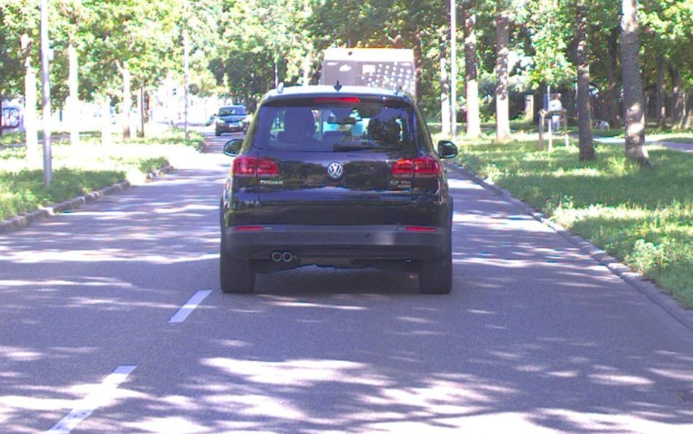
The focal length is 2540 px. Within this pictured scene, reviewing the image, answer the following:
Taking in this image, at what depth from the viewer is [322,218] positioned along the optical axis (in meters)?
18.8

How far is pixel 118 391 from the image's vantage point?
44.7 feet

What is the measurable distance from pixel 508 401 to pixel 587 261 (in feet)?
38.5

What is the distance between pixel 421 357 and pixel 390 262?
150 inches

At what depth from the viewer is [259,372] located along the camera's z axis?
14556 mm

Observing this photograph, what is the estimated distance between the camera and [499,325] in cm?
1765

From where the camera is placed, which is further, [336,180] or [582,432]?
[336,180]

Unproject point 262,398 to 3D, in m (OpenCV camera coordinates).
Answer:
(-0.44, 0.94, 13.35)

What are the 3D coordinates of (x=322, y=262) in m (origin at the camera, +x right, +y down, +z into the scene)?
(-0.18, 0.34, 19.08)

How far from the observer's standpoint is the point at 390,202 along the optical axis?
19.0 meters

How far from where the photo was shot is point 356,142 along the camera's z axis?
19.2 meters

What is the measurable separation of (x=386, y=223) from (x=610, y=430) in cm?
678

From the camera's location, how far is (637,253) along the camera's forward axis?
24902 mm

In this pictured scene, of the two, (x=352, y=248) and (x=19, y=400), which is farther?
(x=352, y=248)

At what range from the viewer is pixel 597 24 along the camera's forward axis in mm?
55901

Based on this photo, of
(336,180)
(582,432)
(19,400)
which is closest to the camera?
(582,432)

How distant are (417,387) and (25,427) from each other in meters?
2.41

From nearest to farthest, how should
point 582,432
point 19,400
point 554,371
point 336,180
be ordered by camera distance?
1. point 582,432
2. point 19,400
3. point 554,371
4. point 336,180

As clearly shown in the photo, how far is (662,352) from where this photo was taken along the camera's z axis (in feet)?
51.4

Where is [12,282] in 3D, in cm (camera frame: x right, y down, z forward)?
(-302, 58, 2321)

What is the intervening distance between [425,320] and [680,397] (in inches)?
183

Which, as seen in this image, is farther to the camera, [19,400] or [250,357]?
[250,357]

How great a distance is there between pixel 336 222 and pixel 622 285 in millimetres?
3212
